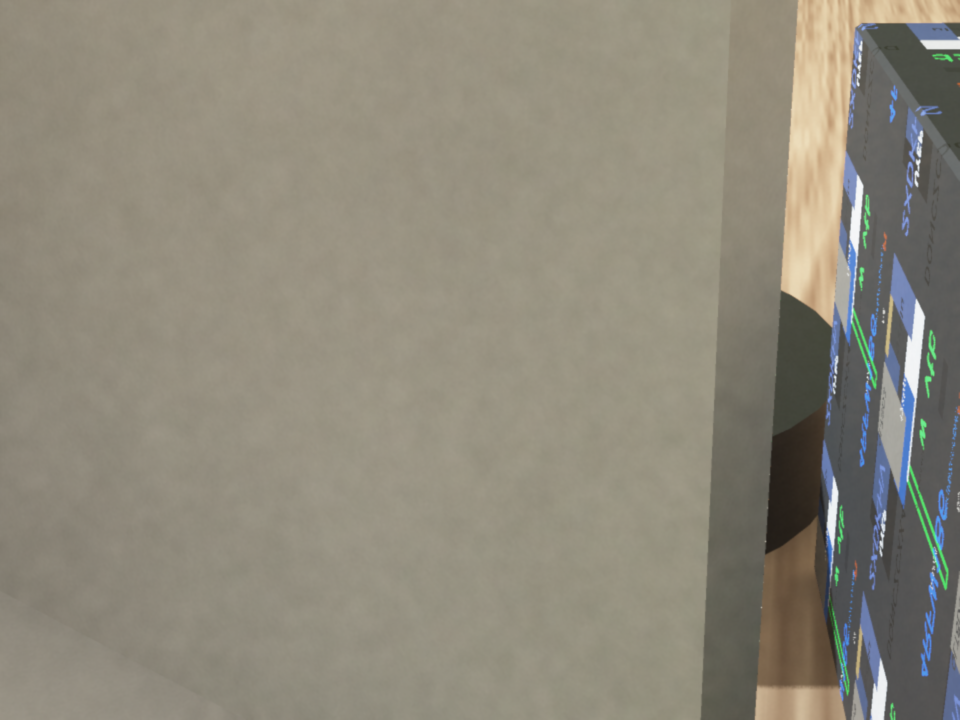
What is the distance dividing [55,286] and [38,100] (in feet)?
0.086

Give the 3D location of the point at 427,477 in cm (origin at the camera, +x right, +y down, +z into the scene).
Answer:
(-0.6, 1.3, 17.0)

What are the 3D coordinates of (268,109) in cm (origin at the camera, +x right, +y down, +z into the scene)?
(-2.3, -2.8, 16.6)

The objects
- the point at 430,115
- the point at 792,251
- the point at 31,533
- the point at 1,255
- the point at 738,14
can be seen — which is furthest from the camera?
the point at 792,251

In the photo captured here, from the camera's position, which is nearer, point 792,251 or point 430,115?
point 430,115

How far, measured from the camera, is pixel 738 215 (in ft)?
0.448

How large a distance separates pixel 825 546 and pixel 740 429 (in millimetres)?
111

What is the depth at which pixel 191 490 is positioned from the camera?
200mm

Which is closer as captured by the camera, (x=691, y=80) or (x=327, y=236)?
(x=691, y=80)

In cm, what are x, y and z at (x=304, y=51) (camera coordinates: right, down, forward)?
(-1.9, -3.3, 15.9)

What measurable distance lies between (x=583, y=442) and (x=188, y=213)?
59mm

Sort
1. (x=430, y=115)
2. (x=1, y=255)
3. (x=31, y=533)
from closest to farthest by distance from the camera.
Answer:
(x=430, y=115) < (x=1, y=255) < (x=31, y=533)

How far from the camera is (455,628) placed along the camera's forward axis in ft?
0.576

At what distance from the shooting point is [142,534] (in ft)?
0.691

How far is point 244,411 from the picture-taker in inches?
7.35

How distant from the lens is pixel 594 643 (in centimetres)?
16.2

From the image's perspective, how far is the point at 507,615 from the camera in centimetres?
16.9

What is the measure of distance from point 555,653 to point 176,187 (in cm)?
7.1

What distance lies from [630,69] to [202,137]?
2.39 inches

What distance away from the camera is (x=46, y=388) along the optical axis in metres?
0.214

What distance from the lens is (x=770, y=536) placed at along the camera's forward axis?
0.886ft

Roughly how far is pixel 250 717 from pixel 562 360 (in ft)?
0.284
